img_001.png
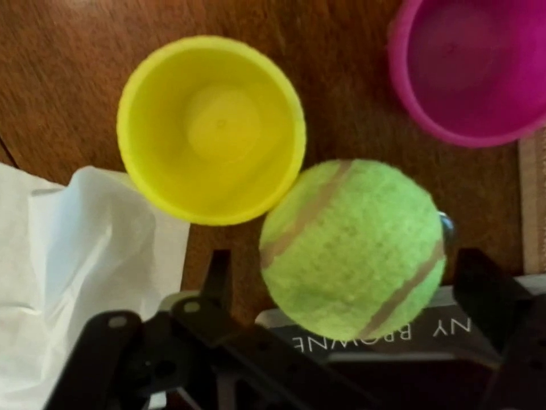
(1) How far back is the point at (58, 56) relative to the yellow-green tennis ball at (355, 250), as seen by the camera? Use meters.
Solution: 0.033 m.
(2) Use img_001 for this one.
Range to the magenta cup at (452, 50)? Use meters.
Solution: I'd say 0.153 m.
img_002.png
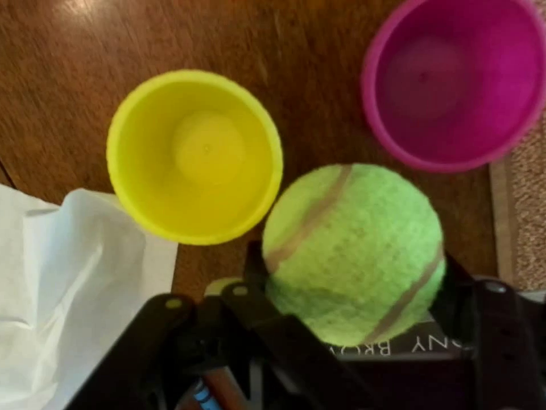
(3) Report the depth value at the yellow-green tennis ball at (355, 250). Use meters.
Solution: 0.122 m, roughly.
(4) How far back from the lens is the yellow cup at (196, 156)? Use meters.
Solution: Depth: 0.170 m.
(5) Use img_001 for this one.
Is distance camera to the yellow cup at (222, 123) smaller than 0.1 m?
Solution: No.
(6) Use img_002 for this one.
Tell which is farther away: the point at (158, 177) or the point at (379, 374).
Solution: The point at (158, 177), I'd say.
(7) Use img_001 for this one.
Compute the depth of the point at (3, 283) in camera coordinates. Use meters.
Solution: Roughly 0.169 m from the viewpoint.
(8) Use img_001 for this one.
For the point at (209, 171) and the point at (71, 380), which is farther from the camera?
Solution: That would be the point at (209, 171).
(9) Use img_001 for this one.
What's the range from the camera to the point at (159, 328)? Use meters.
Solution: 0.112 m or so.
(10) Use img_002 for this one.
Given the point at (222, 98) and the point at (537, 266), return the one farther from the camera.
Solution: I'd go with the point at (537, 266).
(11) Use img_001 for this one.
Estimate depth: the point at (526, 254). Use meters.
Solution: About 0.185 m.
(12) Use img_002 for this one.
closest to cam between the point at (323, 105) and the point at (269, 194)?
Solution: The point at (269, 194) is closer.
